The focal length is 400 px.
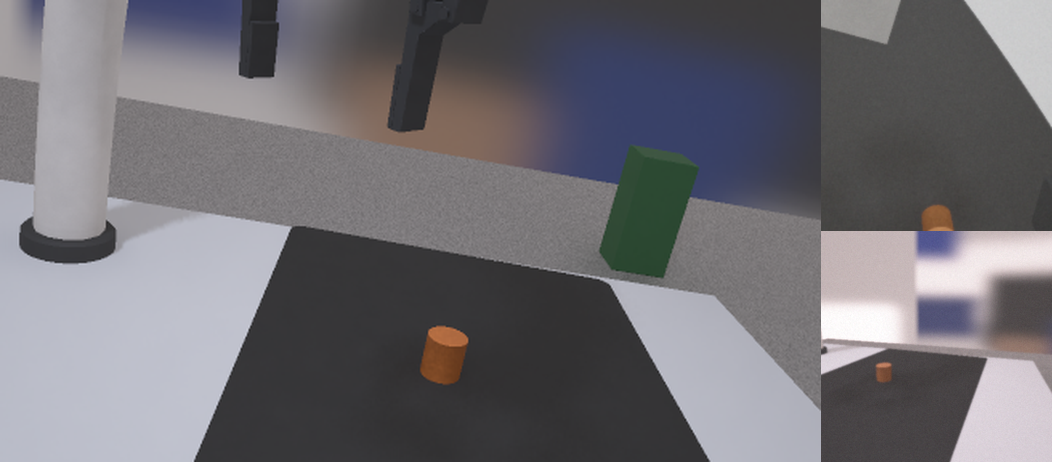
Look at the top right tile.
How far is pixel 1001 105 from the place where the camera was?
1.366 ft

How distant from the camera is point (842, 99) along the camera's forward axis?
1.281 ft

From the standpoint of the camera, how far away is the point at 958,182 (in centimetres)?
46.1

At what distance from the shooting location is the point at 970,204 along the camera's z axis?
0.482m

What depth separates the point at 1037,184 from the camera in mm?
480
